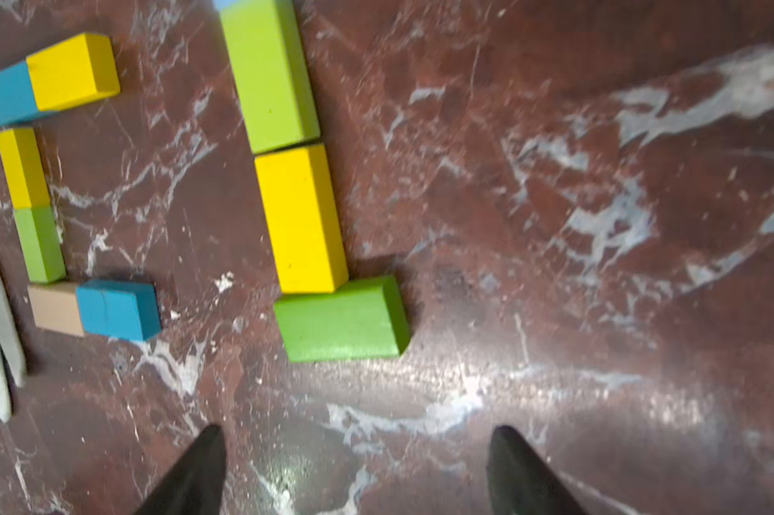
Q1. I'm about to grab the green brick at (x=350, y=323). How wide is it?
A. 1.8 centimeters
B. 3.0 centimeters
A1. B.

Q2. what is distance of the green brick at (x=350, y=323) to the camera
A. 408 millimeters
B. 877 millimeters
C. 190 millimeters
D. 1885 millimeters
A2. C.

